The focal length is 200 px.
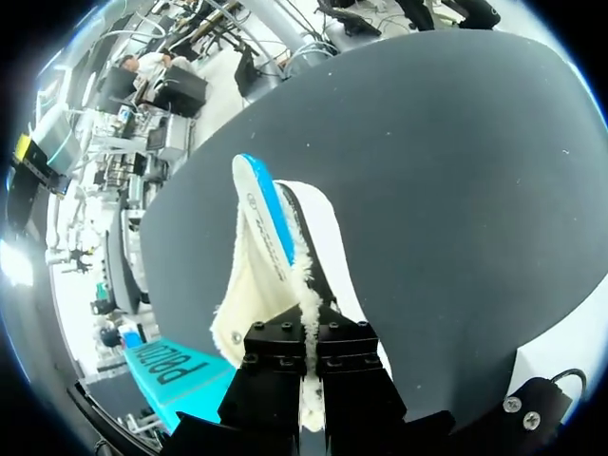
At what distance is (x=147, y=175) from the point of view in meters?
1.53

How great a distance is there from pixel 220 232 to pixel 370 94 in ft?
0.83

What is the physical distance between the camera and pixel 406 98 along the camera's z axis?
0.15 metres

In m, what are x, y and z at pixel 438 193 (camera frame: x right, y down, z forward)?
(0.108, -0.034, 0.142)

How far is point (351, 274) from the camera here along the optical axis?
17.9 centimetres

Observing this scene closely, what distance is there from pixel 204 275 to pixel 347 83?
331 mm

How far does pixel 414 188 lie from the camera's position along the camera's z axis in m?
0.15

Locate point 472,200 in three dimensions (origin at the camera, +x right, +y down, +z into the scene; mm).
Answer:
(138, -28, 128)

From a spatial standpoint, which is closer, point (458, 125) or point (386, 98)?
point (458, 125)

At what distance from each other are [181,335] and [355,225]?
0.45 metres

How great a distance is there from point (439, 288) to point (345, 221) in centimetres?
10.5

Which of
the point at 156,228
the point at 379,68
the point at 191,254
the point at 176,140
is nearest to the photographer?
the point at 379,68

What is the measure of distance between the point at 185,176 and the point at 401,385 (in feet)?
1.50

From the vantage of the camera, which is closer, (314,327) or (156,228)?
(314,327)

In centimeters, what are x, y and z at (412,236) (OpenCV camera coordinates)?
(8.6, 0.2, 15.4)

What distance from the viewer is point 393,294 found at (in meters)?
0.16

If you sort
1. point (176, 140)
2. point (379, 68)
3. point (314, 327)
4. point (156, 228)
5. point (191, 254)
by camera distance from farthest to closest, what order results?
point (176, 140), point (156, 228), point (191, 254), point (379, 68), point (314, 327)

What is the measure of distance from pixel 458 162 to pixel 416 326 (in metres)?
0.15

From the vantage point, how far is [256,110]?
0.758ft

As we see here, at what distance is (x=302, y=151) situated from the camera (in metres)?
0.20

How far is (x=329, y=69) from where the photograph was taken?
0.18 metres

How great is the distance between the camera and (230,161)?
25.2cm

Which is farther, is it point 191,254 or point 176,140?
point 176,140
